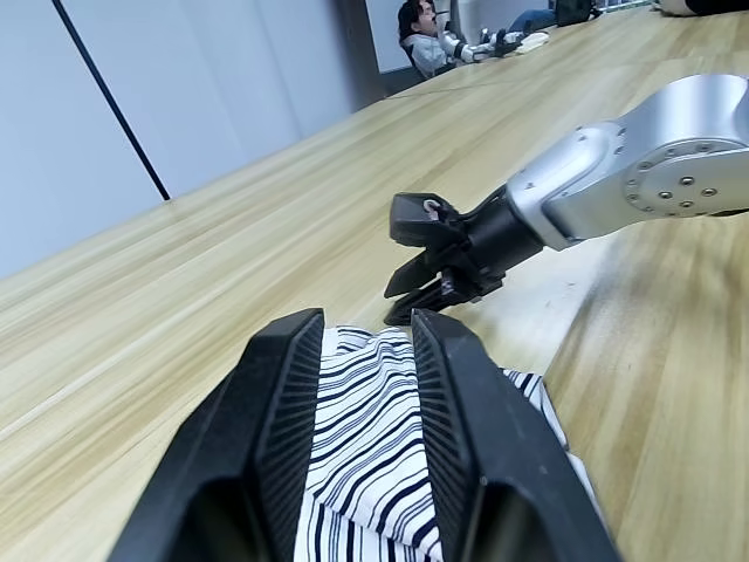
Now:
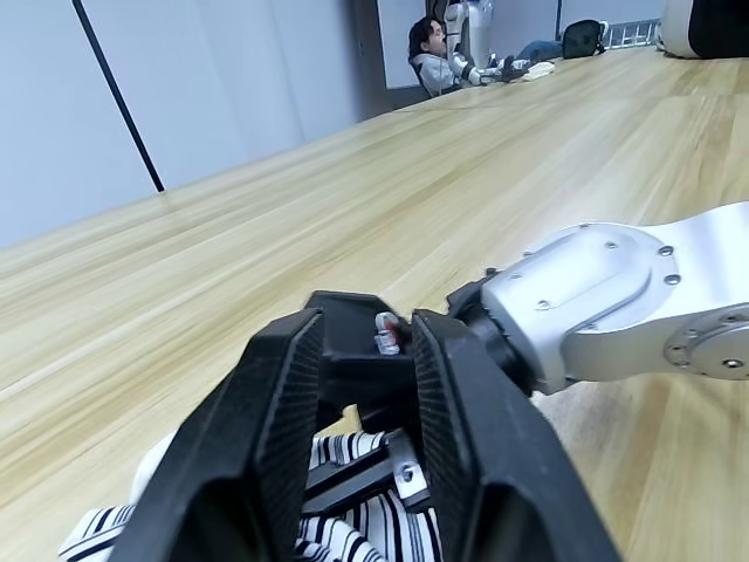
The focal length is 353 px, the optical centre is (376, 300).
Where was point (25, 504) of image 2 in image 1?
[80, 500]
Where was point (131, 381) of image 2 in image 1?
[164, 382]
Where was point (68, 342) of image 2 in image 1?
[100, 352]
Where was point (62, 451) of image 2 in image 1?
[109, 450]
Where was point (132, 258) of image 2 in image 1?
[150, 267]
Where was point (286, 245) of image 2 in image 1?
[294, 243]
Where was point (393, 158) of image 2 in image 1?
[391, 147]
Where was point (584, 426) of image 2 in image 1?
[587, 393]
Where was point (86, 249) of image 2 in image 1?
[104, 263]
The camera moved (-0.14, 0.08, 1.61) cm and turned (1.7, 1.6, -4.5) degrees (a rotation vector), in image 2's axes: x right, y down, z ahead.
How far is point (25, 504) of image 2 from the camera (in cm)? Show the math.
Match in image 1: (80, 500)
Lens distortion: too large to triangulate
Depth ≈ 21.7 cm
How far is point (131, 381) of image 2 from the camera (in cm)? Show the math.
Match in image 1: (164, 382)
Lens distortion: small
With the camera's turn undone = (164, 382) rotated by (-1.7, -1.6, 4.5) degrees = (142, 377)
Disparity in x = 142 − 131 = 11 px
Pixels from centre = 142 − 376 = -234 px
Depth = (focal length × move right − pixels from centre × move ahead) ÷ disparity = (353 × (-0.14) − (-234) × 1.61) ÷ 11 = (-49.42 − (-376.74)) ÷ 11 = 327.32 ÷ 11 = 29.8 cm
